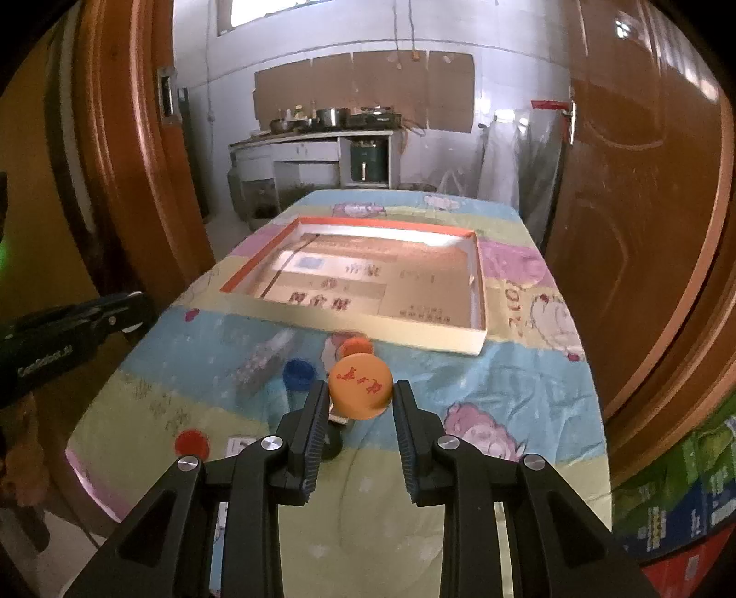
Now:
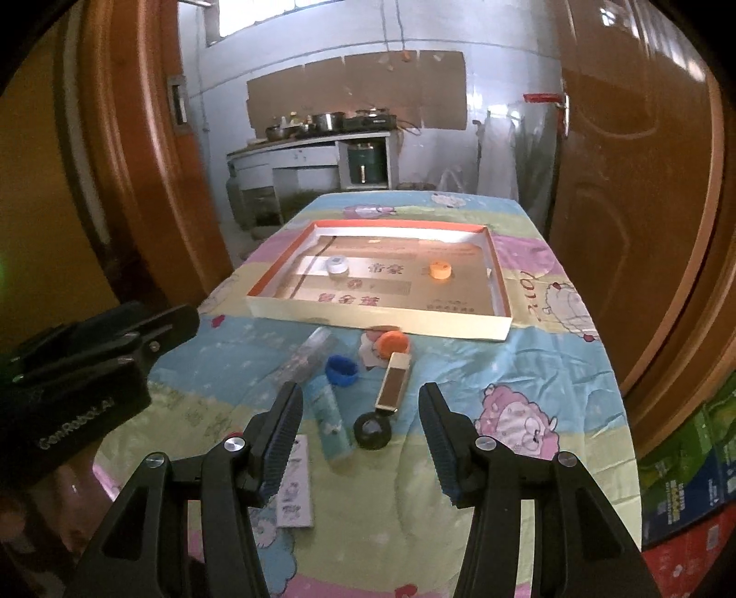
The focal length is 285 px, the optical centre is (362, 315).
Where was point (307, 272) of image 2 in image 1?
[283, 268]
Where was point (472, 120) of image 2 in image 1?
[478, 123]
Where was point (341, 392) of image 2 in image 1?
[296, 397]
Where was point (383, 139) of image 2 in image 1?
[386, 138]
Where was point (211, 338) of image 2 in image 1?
[183, 331]
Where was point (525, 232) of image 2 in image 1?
[518, 240]
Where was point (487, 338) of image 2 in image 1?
[459, 351]
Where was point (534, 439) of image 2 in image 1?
hidden
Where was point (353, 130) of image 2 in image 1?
[357, 127]
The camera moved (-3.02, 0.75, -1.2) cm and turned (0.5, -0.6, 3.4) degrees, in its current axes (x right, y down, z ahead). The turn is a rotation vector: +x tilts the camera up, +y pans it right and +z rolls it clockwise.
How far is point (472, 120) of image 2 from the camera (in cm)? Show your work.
Match in image 1: (478, 123)
Lens distortion: too large to triangulate
Depth ≈ 162.3 cm
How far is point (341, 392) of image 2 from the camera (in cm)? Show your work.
Match in image 1: (296, 397)
Lens distortion: small
Without the rotation = (296, 397) rotated by (-0.5, 0.6, -3.4) degrees = (304, 403)
Shift in x = 304 - 341 = -37 px
Pixels from centre = 304 - 362 = -58 px
Depth = (focal length · move right - pixels from centre · move ahead) / shift = (285 · (-3.02) - (-58) · (-1.2)) / (-37) = (-860.7 - 69.6) / (-37) = -930.3 / (-37) = 25.1 cm
